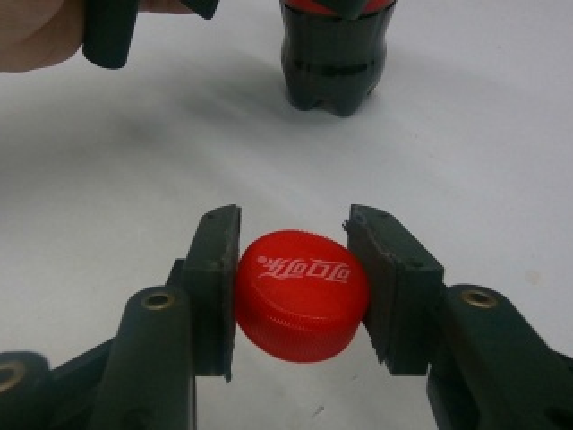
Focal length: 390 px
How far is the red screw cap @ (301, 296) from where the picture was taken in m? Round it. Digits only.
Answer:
0.07
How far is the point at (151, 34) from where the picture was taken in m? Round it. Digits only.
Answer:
0.31
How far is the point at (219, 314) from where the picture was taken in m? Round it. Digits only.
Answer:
0.07
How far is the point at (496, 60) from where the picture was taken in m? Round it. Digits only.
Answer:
0.27
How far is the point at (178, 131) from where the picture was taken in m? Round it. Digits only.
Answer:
0.24
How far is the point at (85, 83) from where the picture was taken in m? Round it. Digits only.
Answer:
0.27
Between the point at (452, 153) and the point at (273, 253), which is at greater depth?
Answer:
point at (452, 153)
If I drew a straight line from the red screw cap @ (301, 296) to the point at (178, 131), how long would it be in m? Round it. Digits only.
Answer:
0.19
